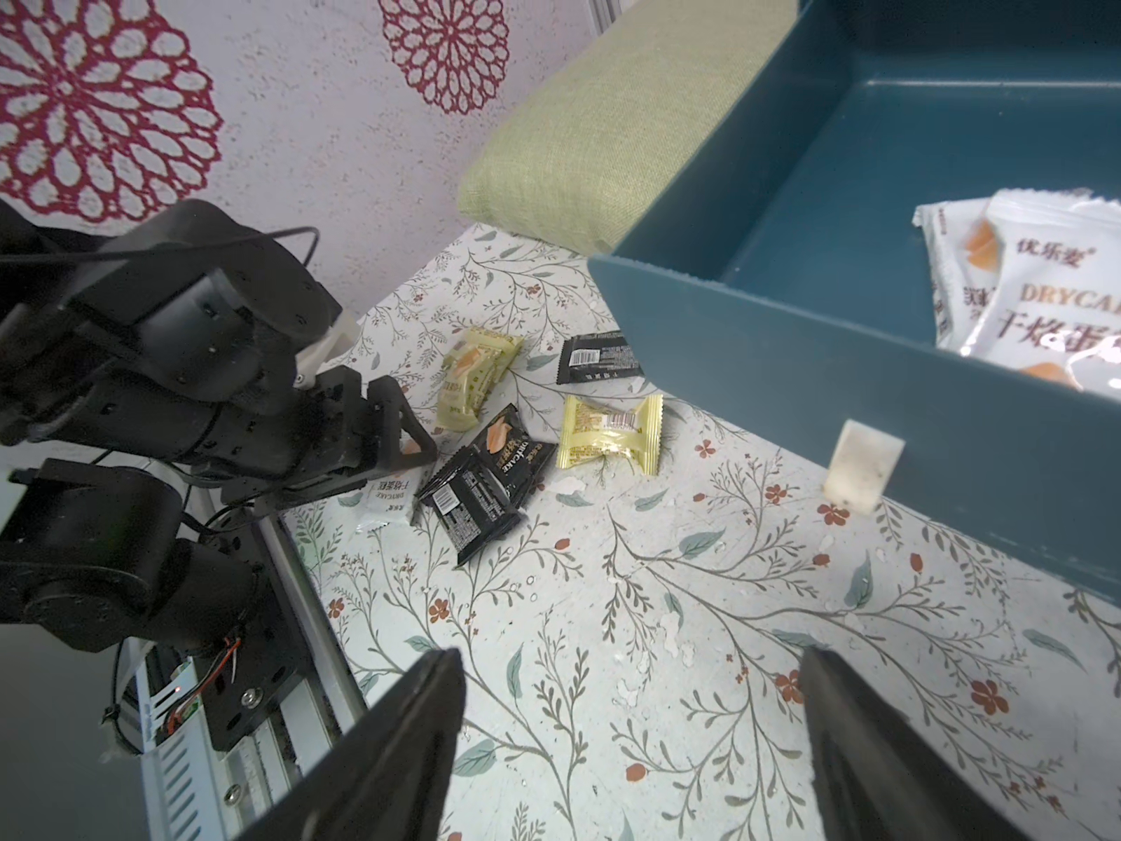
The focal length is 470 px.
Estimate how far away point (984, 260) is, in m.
0.16
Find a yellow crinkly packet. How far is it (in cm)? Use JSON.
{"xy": [600, 430], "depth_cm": 34.3}
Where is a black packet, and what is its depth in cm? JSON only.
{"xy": [478, 515], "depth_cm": 35.0}
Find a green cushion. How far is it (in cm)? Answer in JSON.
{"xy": [581, 159], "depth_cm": 39.5}
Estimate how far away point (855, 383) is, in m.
0.11
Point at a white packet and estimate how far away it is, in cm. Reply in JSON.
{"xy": [1113, 272], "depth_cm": 11.7}
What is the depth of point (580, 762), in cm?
25.6
